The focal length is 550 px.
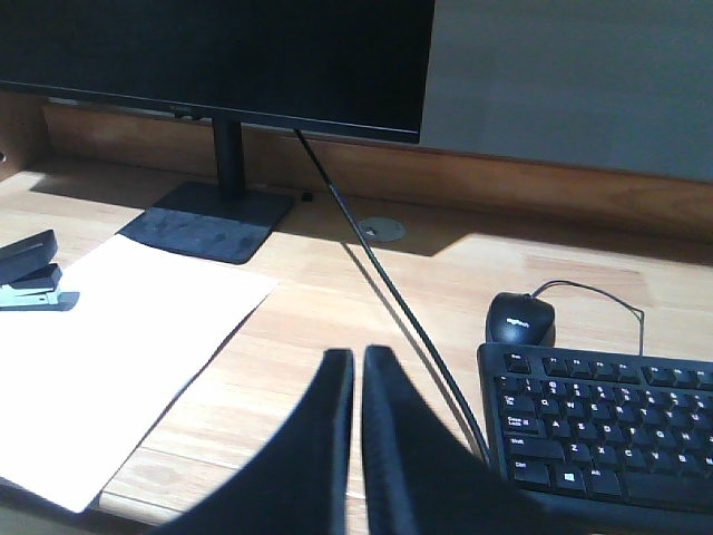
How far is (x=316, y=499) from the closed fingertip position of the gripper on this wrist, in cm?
5.5

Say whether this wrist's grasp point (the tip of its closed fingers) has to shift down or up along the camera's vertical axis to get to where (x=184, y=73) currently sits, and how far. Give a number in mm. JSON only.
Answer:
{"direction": "up", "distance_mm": 223}

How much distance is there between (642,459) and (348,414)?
382 millimetres

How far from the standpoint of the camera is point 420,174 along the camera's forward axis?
771 mm

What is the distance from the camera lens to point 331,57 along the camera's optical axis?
0.549m

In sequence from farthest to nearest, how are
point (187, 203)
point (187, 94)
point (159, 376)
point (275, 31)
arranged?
point (187, 203), point (187, 94), point (275, 31), point (159, 376)

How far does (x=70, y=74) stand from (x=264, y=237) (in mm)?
285

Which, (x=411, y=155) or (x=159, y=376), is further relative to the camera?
(x=411, y=155)

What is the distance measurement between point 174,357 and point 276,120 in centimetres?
26.6

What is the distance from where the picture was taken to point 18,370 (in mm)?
470

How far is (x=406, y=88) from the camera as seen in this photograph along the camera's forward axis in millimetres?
543

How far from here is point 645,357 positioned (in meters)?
0.481

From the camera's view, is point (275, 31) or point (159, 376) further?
point (275, 31)

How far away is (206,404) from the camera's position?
458mm

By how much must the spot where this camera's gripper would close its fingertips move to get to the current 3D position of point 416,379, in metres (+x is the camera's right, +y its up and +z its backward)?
(0.054, -0.083, -0.374)

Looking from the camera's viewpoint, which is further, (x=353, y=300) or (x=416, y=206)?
(x=416, y=206)

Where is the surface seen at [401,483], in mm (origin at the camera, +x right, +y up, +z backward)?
(6, -29, -71)

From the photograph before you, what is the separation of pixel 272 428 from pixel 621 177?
53.9cm

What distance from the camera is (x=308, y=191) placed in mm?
817

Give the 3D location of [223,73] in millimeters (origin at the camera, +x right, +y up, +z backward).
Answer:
(-139, 189, -586)

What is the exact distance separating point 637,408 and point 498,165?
38.7 cm

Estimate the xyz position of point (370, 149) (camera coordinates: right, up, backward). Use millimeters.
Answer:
(21, 143, -771)

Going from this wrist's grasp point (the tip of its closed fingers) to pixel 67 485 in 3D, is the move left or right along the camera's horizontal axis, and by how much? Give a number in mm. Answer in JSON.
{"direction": "left", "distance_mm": 197}

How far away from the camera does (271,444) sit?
8.0 centimetres

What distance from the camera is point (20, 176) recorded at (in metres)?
0.831

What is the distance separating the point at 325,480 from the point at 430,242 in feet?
2.100

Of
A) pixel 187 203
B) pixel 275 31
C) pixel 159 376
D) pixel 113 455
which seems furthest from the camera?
pixel 187 203
